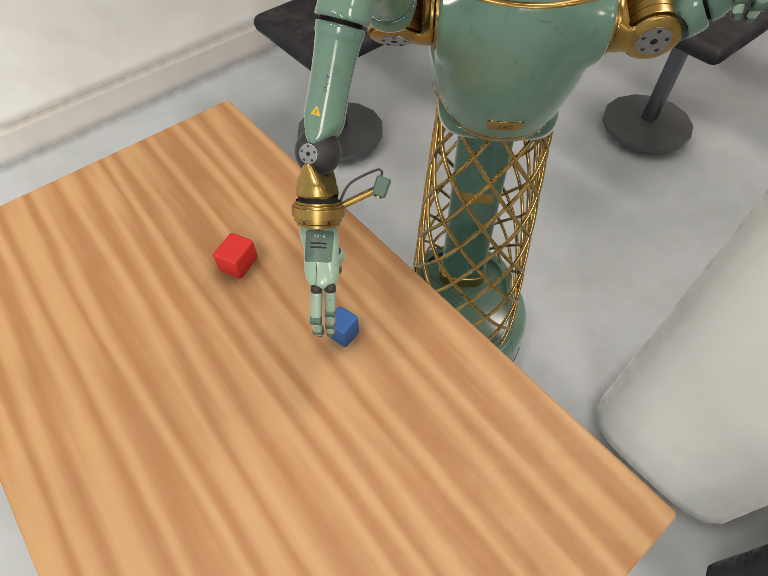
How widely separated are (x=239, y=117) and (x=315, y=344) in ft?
2.057

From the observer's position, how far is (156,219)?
1038 mm

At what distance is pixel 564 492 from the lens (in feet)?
2.411

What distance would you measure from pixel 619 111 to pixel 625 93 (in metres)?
0.220

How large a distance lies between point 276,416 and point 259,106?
1.922 meters

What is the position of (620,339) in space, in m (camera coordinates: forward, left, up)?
(1.685, -0.749, -0.163)

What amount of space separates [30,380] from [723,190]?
7.489ft

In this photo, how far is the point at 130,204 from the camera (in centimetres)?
106.2

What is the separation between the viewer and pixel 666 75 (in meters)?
2.026

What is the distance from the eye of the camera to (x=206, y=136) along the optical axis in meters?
1.177

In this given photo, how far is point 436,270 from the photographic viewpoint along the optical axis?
1.602 metres

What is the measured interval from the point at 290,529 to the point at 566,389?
110.5 centimetres

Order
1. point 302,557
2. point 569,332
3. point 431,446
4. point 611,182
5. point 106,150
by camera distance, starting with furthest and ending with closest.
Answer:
1. point 106,150
2. point 611,182
3. point 569,332
4. point 431,446
5. point 302,557

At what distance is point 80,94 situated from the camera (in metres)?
2.264

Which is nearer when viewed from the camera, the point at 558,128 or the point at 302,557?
the point at 302,557

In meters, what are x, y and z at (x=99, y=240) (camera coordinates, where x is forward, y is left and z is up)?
(1.009, 0.539, 0.090)

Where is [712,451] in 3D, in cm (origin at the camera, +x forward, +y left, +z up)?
(117.2, -72.3, -36.0)

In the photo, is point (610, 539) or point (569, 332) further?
point (569, 332)

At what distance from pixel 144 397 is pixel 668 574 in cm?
129.2

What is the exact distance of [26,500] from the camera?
74.0cm

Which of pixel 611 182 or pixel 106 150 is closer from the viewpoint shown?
pixel 611 182

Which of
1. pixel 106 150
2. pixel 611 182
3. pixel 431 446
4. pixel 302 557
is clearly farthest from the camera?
pixel 106 150

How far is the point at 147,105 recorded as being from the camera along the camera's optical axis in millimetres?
2408
